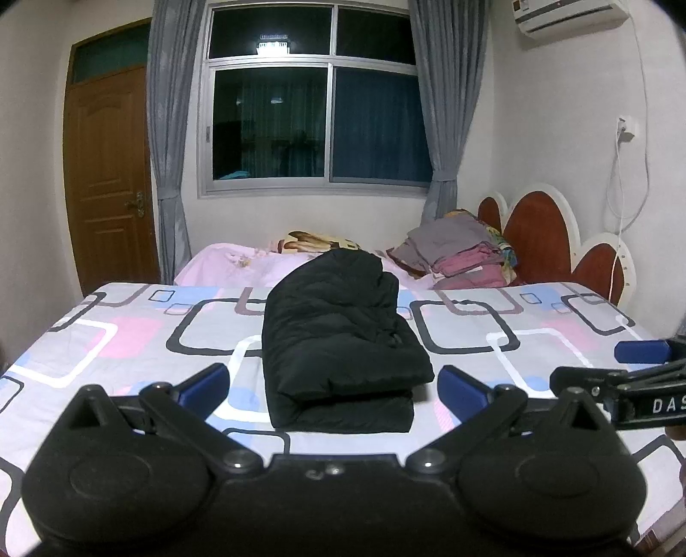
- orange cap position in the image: No orange cap in view.
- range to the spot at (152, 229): 191 cm.
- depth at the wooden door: 171 cm.
